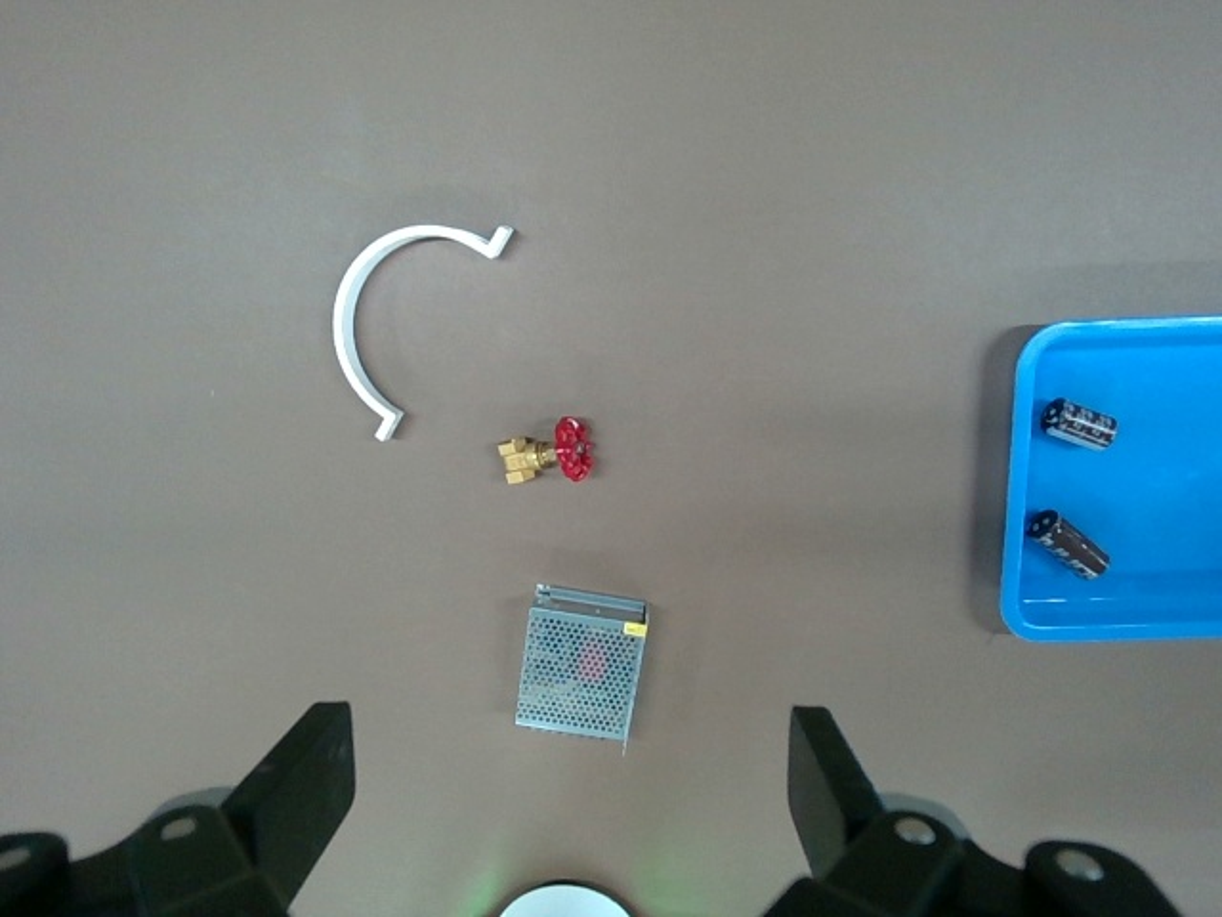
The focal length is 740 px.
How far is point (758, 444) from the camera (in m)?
0.621
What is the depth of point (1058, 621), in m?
0.621
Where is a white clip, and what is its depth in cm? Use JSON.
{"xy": [489, 247], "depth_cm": 57.4}
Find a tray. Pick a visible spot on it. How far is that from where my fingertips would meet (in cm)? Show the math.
Where the fingertips would meet: at (570, 746), depth ~ 16.4 cm
Tray: at (1142, 497), depth ~ 61.9 cm
Forward = object depth - fingertip depth = 61.9 - 16.4 = 45.5 cm
Right of the fingertips ~ 45.4 cm
Down from the fingertips ~ -3.6 cm
Total distance = sqrt(forward**2 + right**2 + down**2) = sqrt(45.5**2 + 45.4**2 + (-3.6)**2) = 64.4 cm
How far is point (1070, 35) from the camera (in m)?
0.552
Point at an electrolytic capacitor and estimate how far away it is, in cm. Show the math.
Location: (1051, 526)
Opposite edges: (1034, 516), (1101, 572)
Size in pixels = sqrt((1101 - 1034)**2 + (572 - 516)**2) = 87 px
Actual size ~ 7.0 cm
Depth = focal length * actual size / size in pixels = 740 * 7.0 / 87 = 59.5 cm
